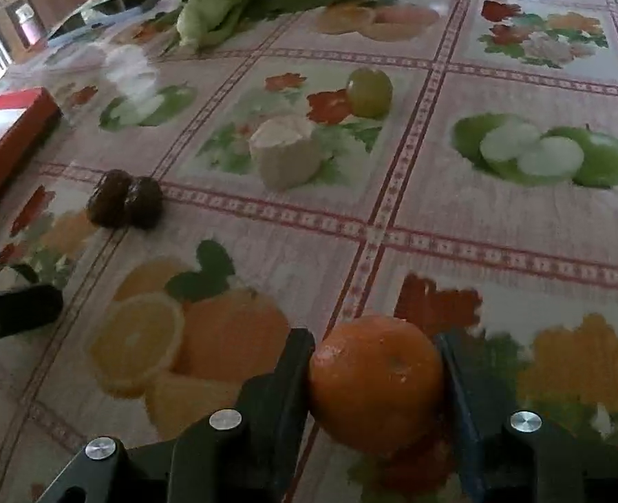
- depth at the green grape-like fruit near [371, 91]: 7.3 in
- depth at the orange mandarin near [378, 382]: 3.6 in
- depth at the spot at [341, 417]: 3.7 in
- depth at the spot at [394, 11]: 10.3 in
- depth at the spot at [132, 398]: 5.6 in
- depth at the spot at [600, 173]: 5.8 in
